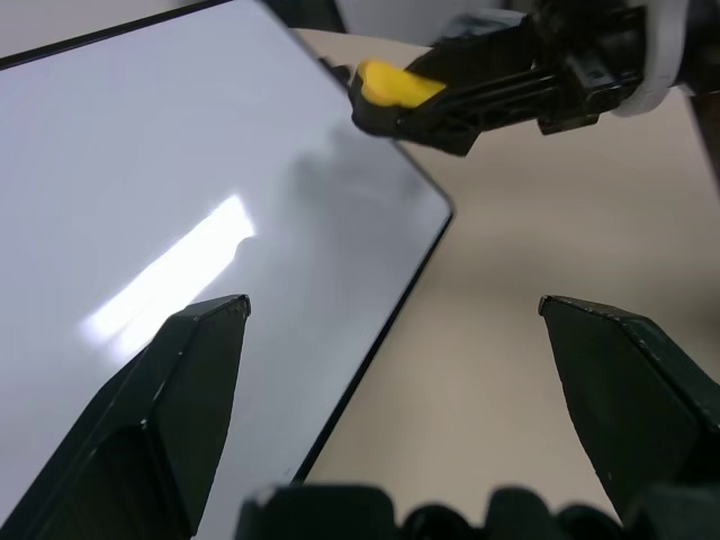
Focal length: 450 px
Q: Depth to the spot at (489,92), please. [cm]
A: 17.9
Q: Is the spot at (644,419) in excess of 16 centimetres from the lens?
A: no
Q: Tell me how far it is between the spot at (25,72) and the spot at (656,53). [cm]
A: 24.5
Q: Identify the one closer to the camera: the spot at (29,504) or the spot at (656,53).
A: spot at (29,504)
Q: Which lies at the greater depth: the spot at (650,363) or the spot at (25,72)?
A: spot at (25,72)
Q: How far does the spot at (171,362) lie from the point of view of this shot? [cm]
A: 6.6
